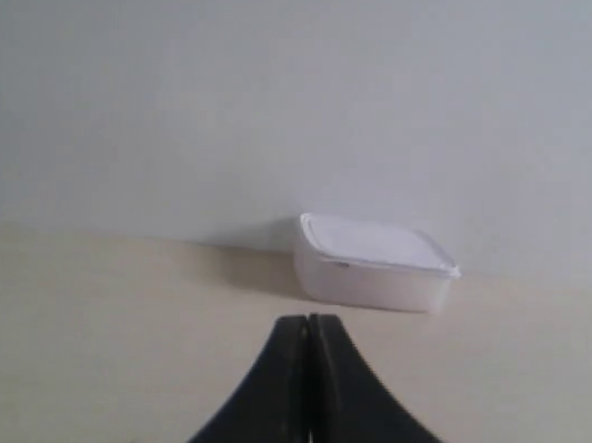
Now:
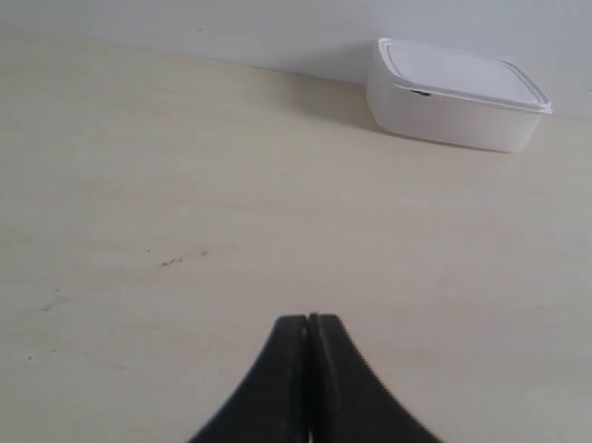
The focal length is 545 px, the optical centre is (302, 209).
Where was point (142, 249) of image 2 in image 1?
out of view
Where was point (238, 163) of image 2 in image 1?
[168, 342]
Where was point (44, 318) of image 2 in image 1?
out of view
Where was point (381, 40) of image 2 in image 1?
[303, 216]
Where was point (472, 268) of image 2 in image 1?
hidden
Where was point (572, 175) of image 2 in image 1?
[486, 333]
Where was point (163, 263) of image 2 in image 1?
out of view
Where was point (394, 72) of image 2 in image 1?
[316, 245]
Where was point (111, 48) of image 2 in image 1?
[46, 231]
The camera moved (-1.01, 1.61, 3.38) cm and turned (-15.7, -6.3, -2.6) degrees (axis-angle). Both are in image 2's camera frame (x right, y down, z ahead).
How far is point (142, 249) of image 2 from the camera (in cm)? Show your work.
Match in image 1: out of view, so can't triangulate
Depth ≈ 37.6 cm
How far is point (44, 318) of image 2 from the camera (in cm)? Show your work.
Match in image 1: out of view, so can't triangulate
Depth ≈ 31.6 cm
